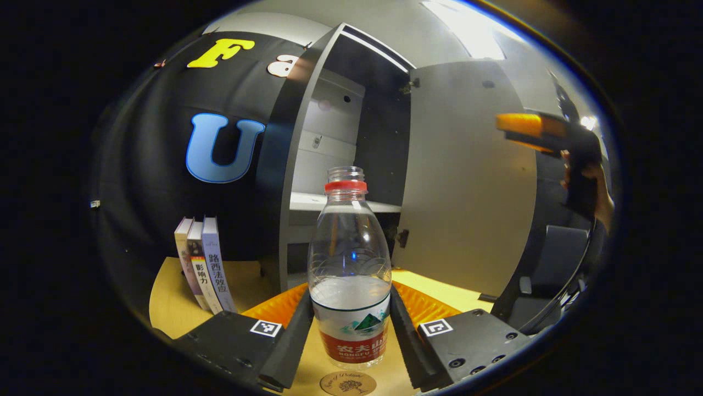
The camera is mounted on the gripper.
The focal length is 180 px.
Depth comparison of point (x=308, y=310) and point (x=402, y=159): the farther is point (x=402, y=159).
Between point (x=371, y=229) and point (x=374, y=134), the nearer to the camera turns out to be point (x=371, y=229).
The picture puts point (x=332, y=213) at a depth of 4.5 in.
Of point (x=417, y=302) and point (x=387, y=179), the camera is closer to point (x=417, y=302).
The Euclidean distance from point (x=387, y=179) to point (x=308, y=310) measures 20.1 in.
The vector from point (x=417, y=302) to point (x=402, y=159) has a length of 19.0 in.
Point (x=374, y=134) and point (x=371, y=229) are 23.5 in apart.
